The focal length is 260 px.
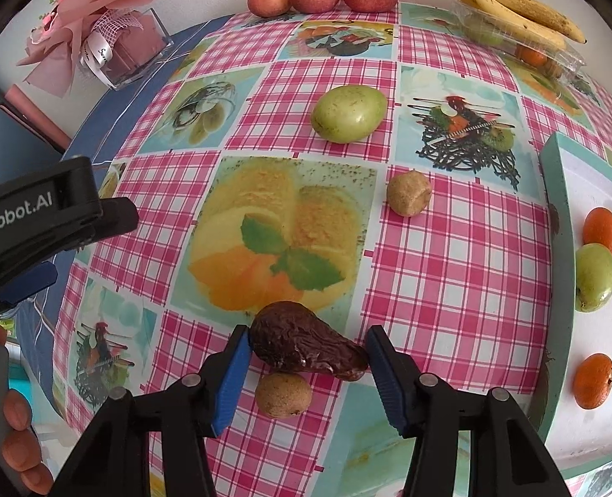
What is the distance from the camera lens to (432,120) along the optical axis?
0.157 metres

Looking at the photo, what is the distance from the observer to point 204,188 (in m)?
0.177

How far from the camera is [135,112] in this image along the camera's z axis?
0.844ft

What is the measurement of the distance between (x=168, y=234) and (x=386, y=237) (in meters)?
0.149

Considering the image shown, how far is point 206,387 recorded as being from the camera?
0.068m

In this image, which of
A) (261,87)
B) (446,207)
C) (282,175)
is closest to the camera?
(446,207)

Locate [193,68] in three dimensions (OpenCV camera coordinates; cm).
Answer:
(-14.5, -23.8, 25.2)

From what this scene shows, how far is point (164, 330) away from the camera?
0.147 metres

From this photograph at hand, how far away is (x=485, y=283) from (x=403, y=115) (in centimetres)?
12.9

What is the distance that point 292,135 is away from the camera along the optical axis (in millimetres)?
175

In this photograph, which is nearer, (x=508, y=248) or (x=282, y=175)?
(x=508, y=248)

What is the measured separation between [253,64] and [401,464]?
35.3 cm

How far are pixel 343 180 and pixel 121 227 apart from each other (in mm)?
127

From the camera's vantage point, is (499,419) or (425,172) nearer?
(499,419)

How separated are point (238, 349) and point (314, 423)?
0.210 feet

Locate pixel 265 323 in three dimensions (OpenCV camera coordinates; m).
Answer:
(-0.017, 0.032, 0.105)

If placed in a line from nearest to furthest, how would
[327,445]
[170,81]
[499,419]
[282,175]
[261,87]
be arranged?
[499,419], [327,445], [282,175], [261,87], [170,81]

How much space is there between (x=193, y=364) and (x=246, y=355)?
0.061 m

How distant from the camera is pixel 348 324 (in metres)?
0.127

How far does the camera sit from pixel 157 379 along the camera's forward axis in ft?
0.444

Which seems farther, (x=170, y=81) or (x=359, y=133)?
(x=170, y=81)

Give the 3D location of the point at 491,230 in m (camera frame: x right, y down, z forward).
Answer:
(0.111, -0.013, 0.125)

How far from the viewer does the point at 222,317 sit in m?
0.142
